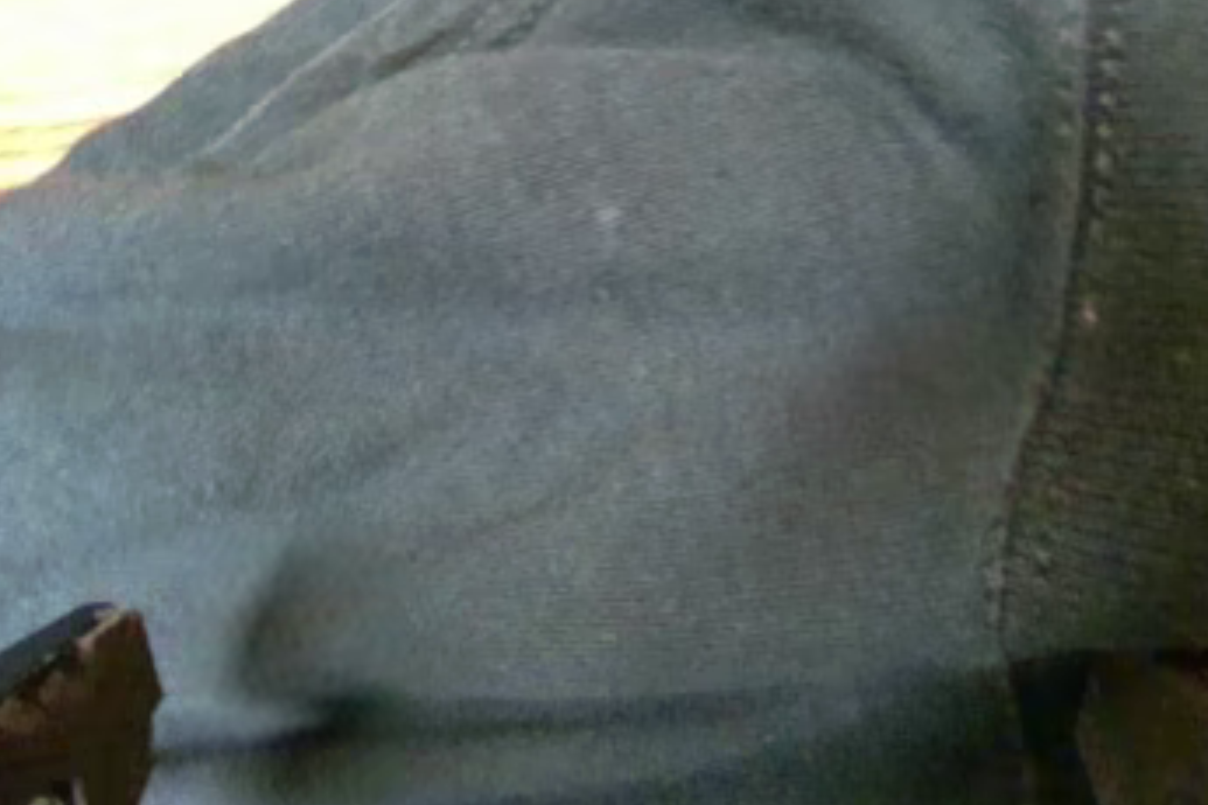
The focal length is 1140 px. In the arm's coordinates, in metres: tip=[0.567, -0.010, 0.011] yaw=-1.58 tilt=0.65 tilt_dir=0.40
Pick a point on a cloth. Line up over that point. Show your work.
Cloth: at (821, 295)
Where the gripper would land: (646, 652)
Offset right in the image ≈ 0.017 m
Offset up in the image ≈ 0.032 m
Image right, in the arm's axes = (cos(yaw), sin(yaw)) = (cos(-1.58), sin(-1.58)) = (-0.009, -1.000)
Image up, in the arm's axes = (-sin(yaw), cos(yaw)) = (1.000, -0.009)
Move = offset right × image right + offset up × image up = 0.017 × (-0.009, -1.000) + 0.032 × (1.000, -0.009) = (0.032, -0.017) m
Goal = tip + move = (0.567, -0.010) + (0.032, -0.017) = (0.599, -0.027) m
Length of the move = √(0.032² + (-0.017)²) = 0.036 m
Lined up before the move (within 0.02 m)? 0.036 ≥ 0.02, so no
